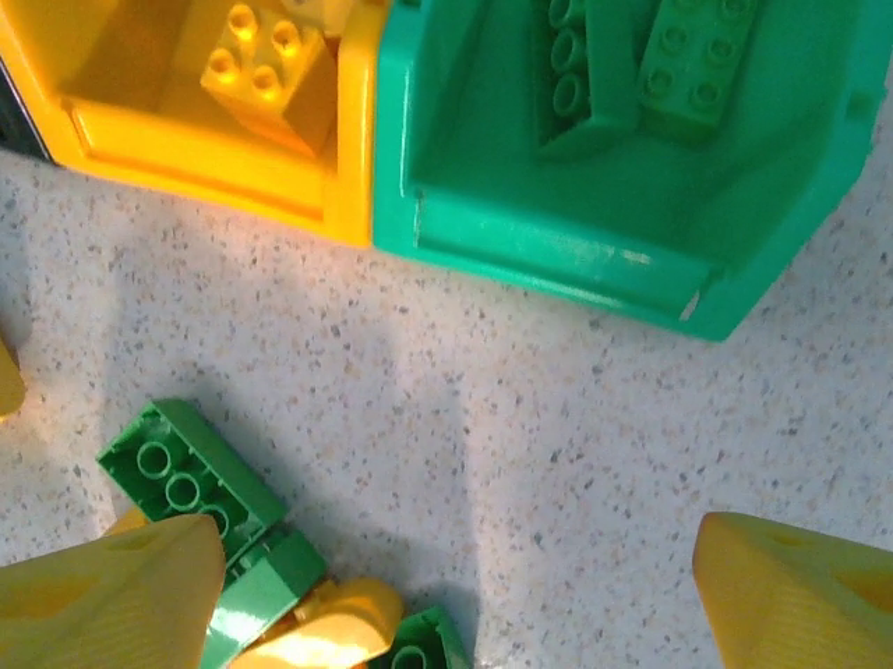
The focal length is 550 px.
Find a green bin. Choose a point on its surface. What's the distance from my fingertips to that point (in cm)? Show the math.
Where the fingertips would meet: at (456, 542), depth ~ 9.3 cm
Green bin: at (558, 258), depth ~ 17.1 cm
Forward = object depth - fingertip depth = 17.1 - 9.3 = 7.8 cm
Right of the fingertips ~ 3.3 cm
Down from the fingertips ~ -6.0 cm
Distance = sqrt(forward**2 + right**2 + down**2) = sqrt(7.8**2 + 3.3**2 + (-6.0)**2) = 10.4 cm
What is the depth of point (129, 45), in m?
0.20
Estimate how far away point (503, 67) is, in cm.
21.1
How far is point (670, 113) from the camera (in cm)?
19.0
